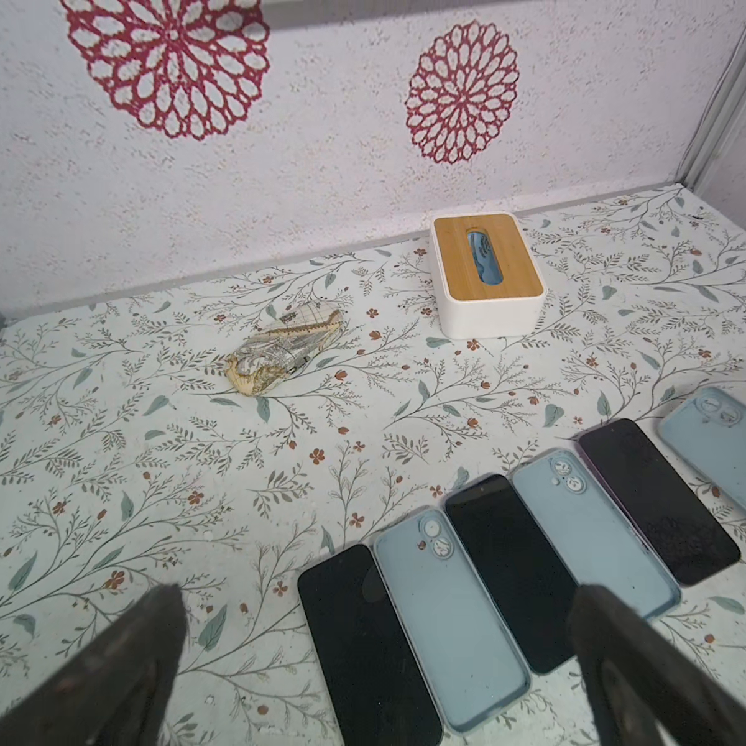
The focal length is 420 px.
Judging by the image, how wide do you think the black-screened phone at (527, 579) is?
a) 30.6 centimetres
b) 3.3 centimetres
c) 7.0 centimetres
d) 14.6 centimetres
c
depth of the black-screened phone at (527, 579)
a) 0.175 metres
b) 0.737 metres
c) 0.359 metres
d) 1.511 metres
c
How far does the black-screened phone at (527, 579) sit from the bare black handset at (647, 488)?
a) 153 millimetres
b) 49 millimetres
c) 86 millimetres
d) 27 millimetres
a
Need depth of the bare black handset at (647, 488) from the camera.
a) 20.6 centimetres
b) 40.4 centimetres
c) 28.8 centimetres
b
